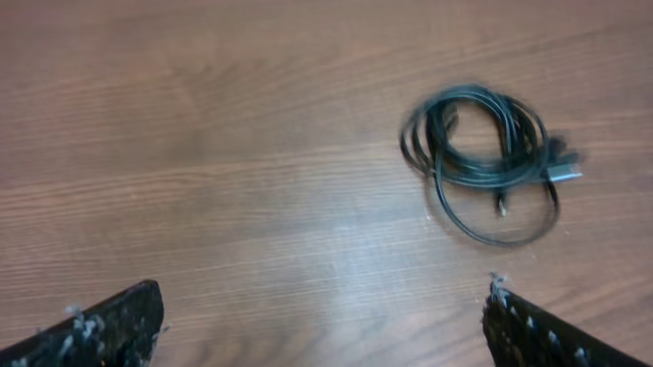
Prompt: Hey, which is nearer the camera, point (417,334) or point (119,153)?
Response: point (417,334)

Prompt: What's the distance from my viewpoint to point (222,202)?
Response: 12.1 inches

Prompt: Say the depth of point (228,223).
Response: 11.8 inches

Prompt: What is the range offset of point (387,102) behind point (545,245)?
Response: 2.0 inches

Prompt: What's the range from the camera to point (460,223)?
Response: 12.0 inches

Prompt: How much distance lies between point (228,223) and point (417,334), point to point?
Response: 7.4 inches

Prompt: I want to know how far point (222,202) is from point (460,223).
Response: 8.7 inches

